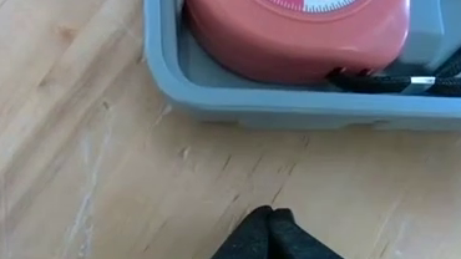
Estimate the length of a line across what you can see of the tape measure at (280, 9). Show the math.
Physical size ~ 5.5 cm
Endpoints: (187, 9), (408, 9)
Size in pixels = 408 - 187 = 221 px
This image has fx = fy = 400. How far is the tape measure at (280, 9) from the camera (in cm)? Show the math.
Depth = focal length * physical size / size in pixels = 400 * 5.5 / 221 = 10.0 cm
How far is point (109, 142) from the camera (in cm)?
10.8
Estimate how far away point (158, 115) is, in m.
0.112
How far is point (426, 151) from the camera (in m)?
0.124
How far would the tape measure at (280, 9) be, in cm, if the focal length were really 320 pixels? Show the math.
Depth = focal length * physical size / size in pixels = 320 * 5.5 / 221 = 8.0 cm
